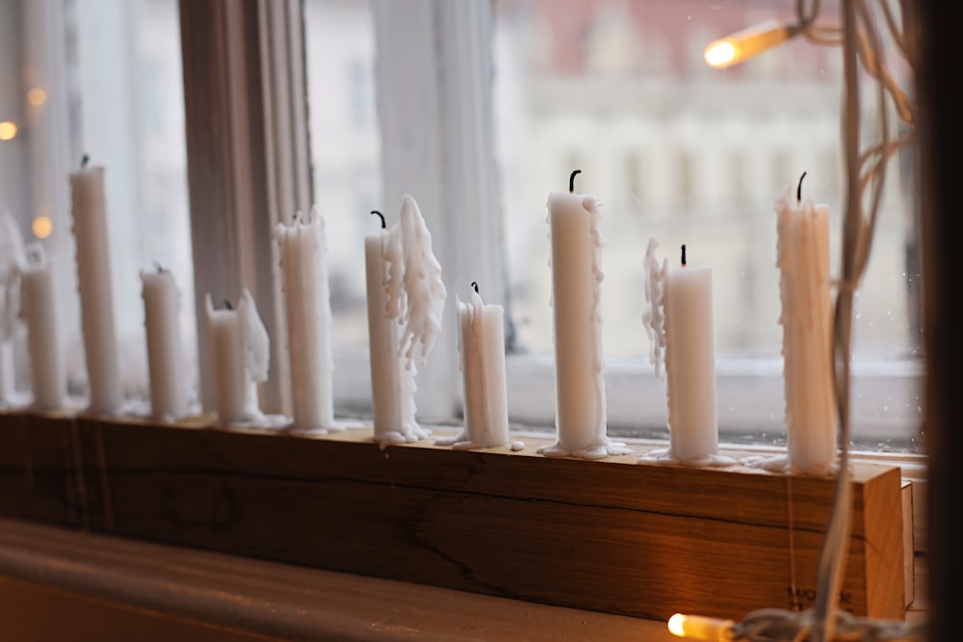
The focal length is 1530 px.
**Can you estimate how far the warm light bulb at pixel (x=747, y=43) is from point (x=758, y=224)? Tell me briefly.**
roughly 251mm

**Depth of point (x=583, y=211) from the viewer? Answer in a sentence.**
Point (x=583, y=211) sits about 696mm away.

**Relative to the camera, is the warm light bulb at pixel (x=747, y=43) farther off than point (x=507, y=487)? True or false?**
false

**What is the distance between the camera and point (x=955, y=423)? Answer in a sentence.**
It's about 424mm away.

